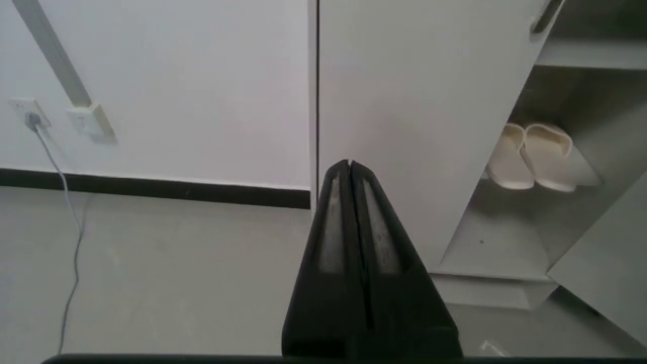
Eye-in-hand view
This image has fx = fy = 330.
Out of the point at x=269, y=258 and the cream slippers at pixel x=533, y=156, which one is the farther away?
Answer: the point at x=269, y=258
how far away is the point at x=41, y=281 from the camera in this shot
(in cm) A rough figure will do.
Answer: 73 cm
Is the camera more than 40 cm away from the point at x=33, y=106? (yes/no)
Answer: yes
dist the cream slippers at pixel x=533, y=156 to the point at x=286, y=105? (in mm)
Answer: 450 mm
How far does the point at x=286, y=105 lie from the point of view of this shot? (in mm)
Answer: 666 mm
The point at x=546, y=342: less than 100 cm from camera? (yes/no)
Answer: yes
